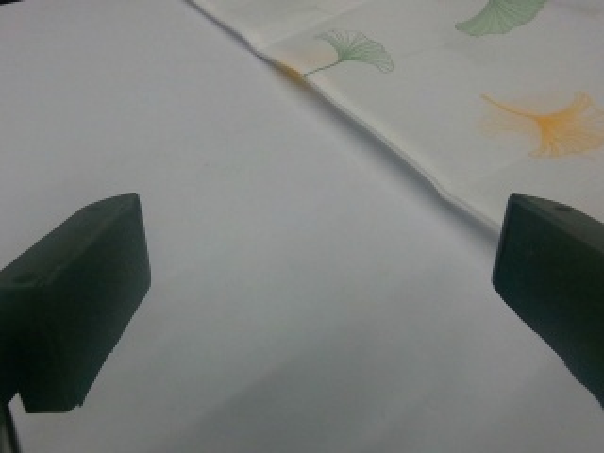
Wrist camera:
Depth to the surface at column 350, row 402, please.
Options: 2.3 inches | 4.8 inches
4.8 inches

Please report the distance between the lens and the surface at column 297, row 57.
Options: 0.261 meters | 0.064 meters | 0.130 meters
0.261 meters

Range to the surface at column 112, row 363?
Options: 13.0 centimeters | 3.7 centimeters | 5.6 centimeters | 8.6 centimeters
13.0 centimeters

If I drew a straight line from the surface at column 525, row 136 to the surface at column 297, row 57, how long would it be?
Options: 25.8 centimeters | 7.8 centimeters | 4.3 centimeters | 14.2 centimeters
14.2 centimeters

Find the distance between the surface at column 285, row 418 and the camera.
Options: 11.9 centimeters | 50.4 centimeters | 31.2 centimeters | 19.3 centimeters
11.9 centimeters

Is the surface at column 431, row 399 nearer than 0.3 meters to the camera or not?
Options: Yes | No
Yes

